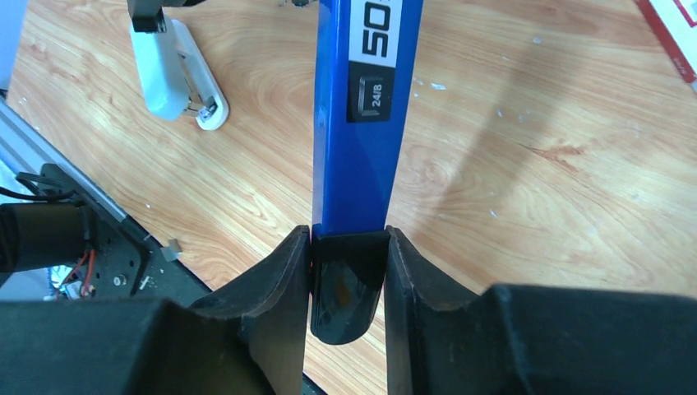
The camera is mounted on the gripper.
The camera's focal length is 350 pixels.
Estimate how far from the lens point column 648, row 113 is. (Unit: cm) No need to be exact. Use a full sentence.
From the lens, point column 648, row 113 is about 16 cm away.
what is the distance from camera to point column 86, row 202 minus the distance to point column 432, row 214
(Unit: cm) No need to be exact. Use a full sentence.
The front-to-back separation from point column 432, row 214 back to point column 86, row 202 is 15 cm.
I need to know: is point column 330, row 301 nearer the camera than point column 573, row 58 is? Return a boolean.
true
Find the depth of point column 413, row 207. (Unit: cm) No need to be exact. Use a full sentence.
Judging by eye, point column 413, row 207 is 21 cm from the camera.
